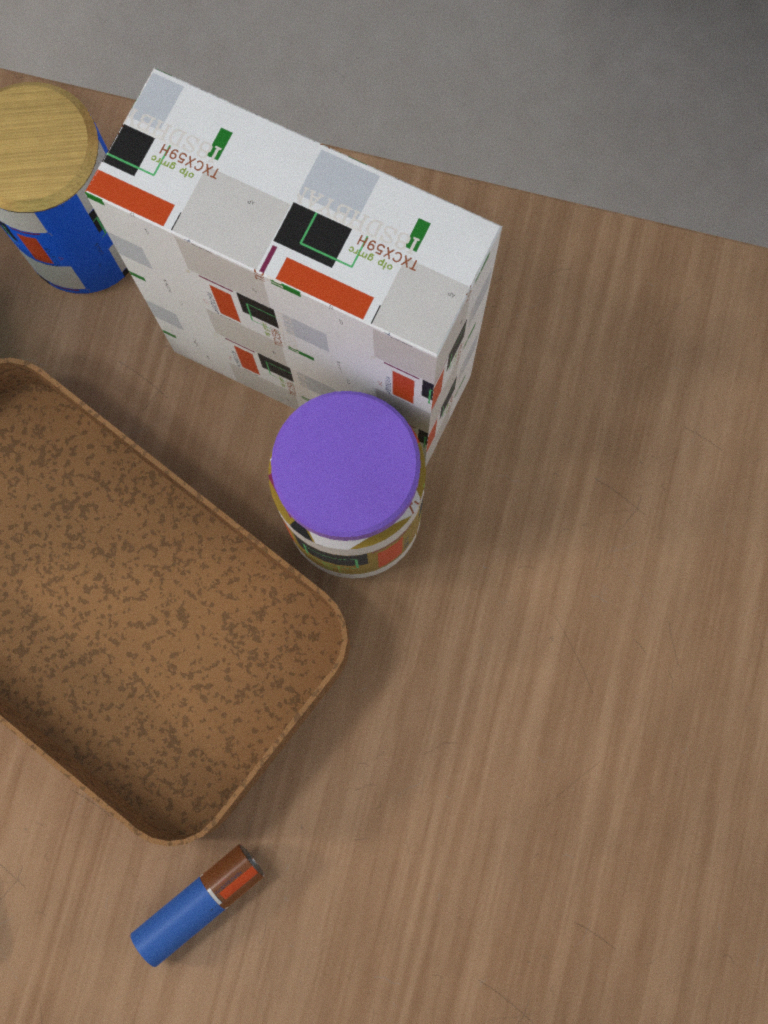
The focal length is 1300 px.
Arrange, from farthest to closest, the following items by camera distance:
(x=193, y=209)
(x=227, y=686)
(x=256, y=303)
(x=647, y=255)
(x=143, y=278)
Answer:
(x=647, y=255) > (x=227, y=686) > (x=143, y=278) > (x=256, y=303) > (x=193, y=209)

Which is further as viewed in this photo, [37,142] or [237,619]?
[237,619]

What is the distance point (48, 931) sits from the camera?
66.9 cm

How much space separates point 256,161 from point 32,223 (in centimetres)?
16.3

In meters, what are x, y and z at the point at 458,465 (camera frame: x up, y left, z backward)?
(0.025, -0.041, -0.709)

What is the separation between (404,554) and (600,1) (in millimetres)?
1144

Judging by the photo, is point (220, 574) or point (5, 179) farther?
point (220, 574)

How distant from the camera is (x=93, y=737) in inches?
26.80

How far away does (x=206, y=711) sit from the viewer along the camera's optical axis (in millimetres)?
683

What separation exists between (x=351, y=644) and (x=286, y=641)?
0.113ft

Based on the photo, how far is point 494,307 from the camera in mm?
725

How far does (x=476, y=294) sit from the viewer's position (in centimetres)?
53.4

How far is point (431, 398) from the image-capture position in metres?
0.56

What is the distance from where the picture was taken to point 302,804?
67.9 cm

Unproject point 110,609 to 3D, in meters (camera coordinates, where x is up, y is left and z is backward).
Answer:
(-0.052, 0.145, -0.692)

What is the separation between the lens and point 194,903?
0.65 m

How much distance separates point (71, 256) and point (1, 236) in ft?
0.29

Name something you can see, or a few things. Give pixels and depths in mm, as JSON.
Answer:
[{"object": "can", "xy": [54, 187], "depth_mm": 609}, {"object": "box", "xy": [293, 257], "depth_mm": 505}]
